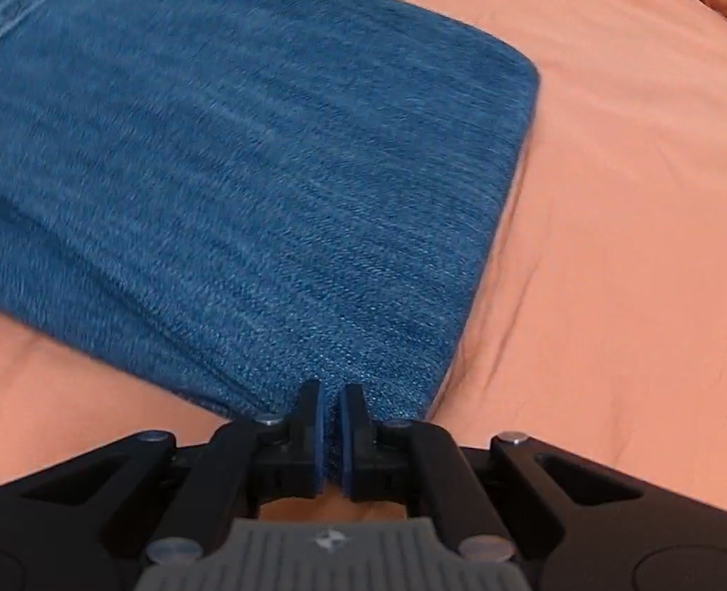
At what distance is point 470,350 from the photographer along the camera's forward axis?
0.664 feet

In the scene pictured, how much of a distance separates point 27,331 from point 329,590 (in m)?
0.18

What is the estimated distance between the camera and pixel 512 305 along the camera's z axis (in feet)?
0.72

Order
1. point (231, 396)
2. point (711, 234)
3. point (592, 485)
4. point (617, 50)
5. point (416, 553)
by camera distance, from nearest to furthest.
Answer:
point (416, 553) → point (592, 485) → point (231, 396) → point (711, 234) → point (617, 50)

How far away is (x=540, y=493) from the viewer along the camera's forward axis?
75mm

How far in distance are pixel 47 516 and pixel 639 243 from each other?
0.27 metres

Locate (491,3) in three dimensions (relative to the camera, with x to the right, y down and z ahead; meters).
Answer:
(0.097, -0.213, 0.344)

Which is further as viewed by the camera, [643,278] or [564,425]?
[643,278]

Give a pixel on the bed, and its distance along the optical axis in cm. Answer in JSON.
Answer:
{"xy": [693, 291], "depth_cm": 24.0}

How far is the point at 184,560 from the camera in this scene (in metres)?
0.06

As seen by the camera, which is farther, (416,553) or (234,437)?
(234,437)

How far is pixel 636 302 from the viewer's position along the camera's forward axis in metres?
0.23

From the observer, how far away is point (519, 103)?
0.25 metres

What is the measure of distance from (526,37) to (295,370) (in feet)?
0.95

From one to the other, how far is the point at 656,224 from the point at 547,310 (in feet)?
0.34

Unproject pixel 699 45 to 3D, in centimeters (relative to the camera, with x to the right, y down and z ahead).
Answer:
(33.6, -24.0, 40.6)

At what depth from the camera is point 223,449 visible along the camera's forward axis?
87 mm

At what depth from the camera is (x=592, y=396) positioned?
0.20 metres
